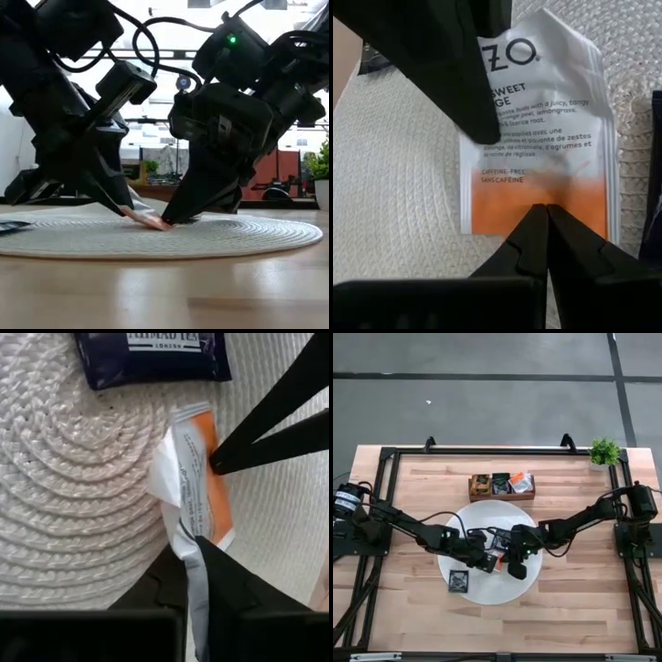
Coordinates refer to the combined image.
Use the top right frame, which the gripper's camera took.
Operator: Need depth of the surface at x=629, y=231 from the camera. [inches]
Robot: About 3.6 in from the camera.
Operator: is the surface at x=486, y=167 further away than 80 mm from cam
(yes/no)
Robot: Yes.
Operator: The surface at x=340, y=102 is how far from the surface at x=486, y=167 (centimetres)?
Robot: About 12.0 cm, straight-line.
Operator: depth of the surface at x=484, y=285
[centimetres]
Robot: The camera is 3.4 cm from the surface at x=484, y=285.
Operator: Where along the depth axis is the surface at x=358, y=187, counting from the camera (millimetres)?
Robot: Depth: 153 mm.
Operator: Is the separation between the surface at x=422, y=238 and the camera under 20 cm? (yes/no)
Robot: Yes.
